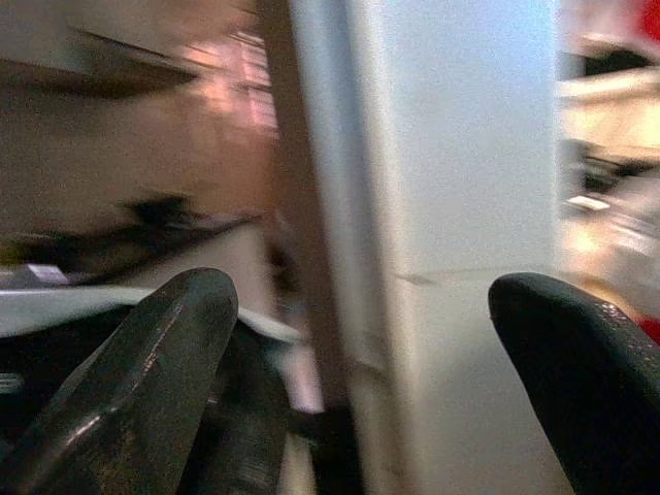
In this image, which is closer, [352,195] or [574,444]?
[574,444]

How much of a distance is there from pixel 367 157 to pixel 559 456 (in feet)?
0.89

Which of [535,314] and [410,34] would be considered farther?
[410,34]

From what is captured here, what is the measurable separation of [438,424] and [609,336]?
355 mm

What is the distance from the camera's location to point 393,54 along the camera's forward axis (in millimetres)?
309

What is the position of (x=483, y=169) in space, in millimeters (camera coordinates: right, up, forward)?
(116, 62, 321)

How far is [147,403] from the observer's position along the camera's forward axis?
61 mm

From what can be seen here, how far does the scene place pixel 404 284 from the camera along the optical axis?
13.89 inches

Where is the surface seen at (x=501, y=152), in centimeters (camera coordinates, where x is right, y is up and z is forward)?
(12.8, 7.5, 31.6)

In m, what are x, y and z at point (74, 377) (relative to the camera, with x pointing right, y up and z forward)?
(-0.037, -0.018, 0.061)

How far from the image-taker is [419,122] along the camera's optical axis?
0.32m

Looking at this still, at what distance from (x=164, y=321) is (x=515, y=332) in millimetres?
71

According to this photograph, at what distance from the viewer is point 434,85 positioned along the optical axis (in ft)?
1.02

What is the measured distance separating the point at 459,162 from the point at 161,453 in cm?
30.3

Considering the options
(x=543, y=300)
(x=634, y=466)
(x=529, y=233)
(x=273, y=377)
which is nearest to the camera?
(x=634, y=466)

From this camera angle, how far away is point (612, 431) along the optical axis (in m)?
0.06

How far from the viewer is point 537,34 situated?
0.959ft

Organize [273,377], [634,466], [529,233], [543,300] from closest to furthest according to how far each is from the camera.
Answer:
[634,466]
[543,300]
[273,377]
[529,233]

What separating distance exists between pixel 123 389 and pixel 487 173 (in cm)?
31.3

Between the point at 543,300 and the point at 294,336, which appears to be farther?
the point at 294,336

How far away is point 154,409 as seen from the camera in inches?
2.50

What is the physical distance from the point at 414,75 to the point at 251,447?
27.2 cm

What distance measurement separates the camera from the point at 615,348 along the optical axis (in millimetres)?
63
